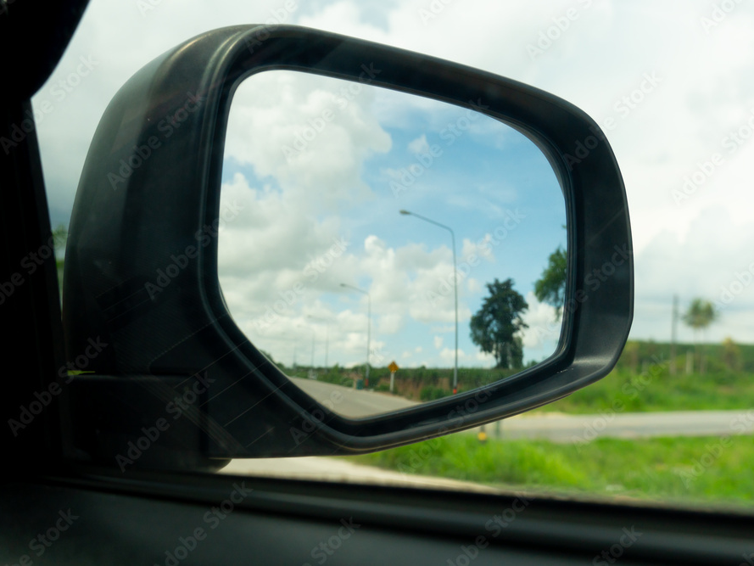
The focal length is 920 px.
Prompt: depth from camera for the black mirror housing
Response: It's about 376 millimeters away.

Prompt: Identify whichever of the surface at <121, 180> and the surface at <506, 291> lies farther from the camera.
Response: The surface at <506, 291>.

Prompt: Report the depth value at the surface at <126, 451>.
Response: Looks like 403 millimeters.

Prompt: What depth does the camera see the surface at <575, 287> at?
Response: It's about 499 millimeters away.

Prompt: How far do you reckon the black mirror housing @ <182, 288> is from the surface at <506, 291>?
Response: I get 168 millimeters.

